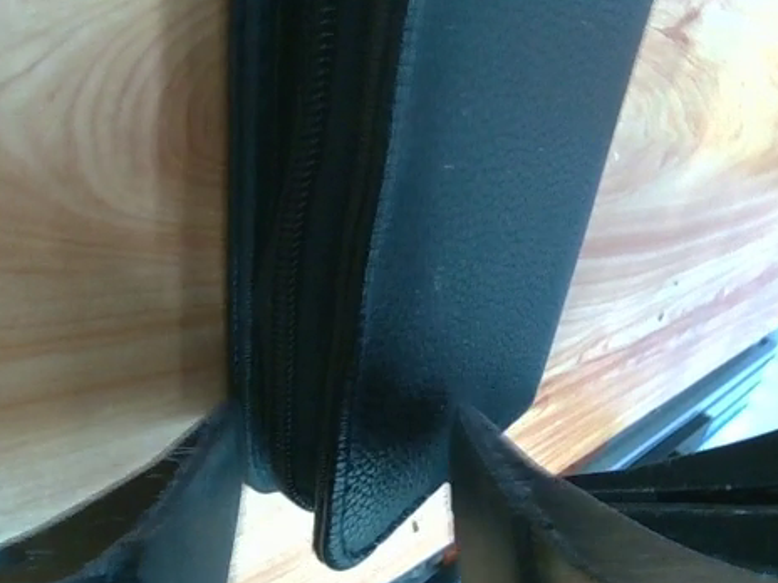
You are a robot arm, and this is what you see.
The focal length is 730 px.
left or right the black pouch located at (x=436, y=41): right
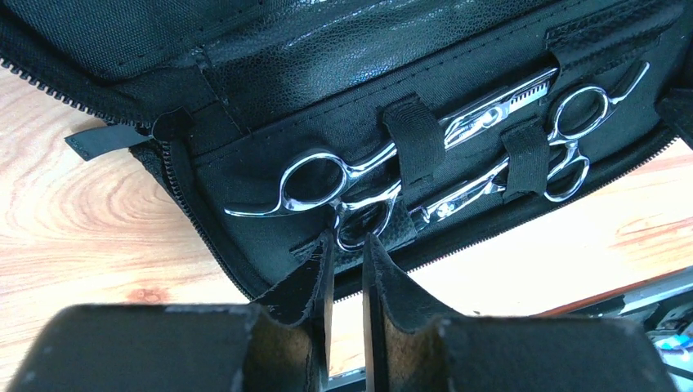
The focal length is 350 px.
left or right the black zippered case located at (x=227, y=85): left
